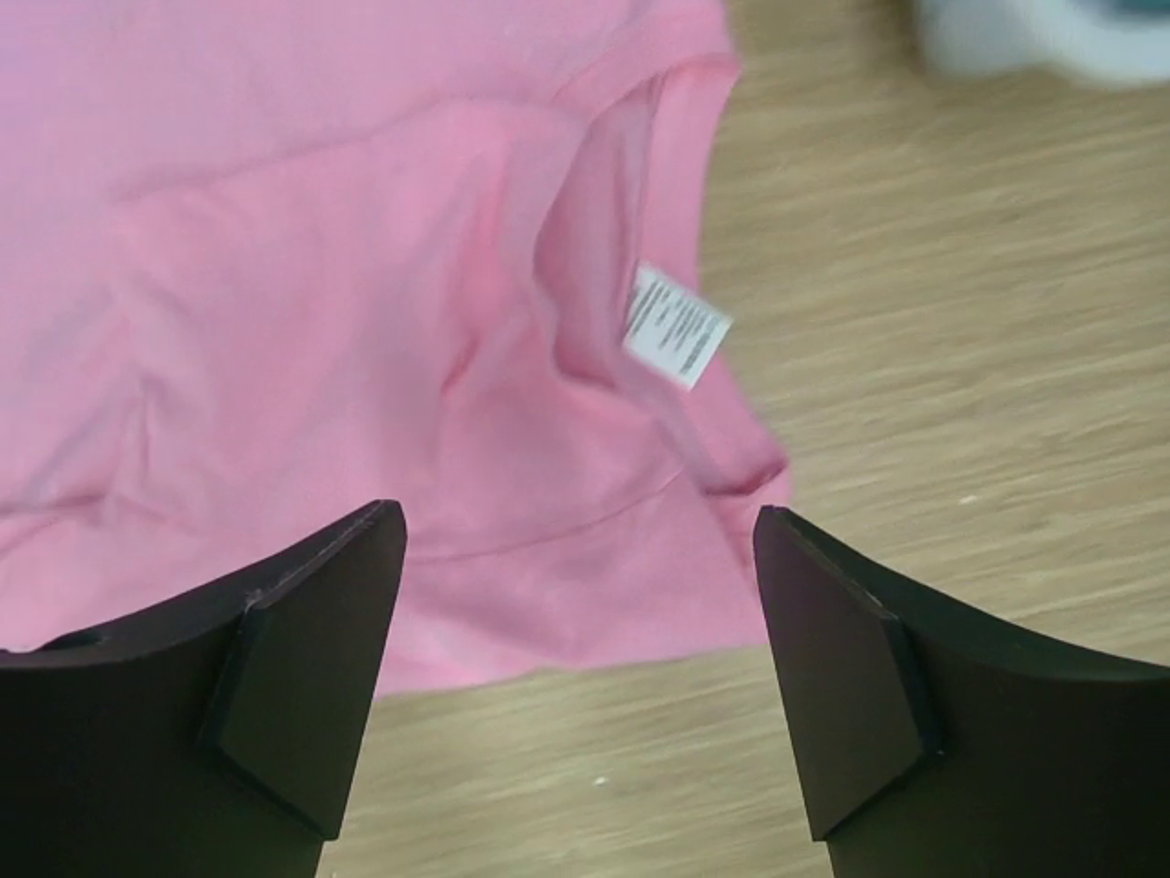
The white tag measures 3.6 centimeters across.
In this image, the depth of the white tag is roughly 26.7 centimeters.
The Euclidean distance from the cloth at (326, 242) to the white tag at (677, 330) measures 13.3 centimeters.
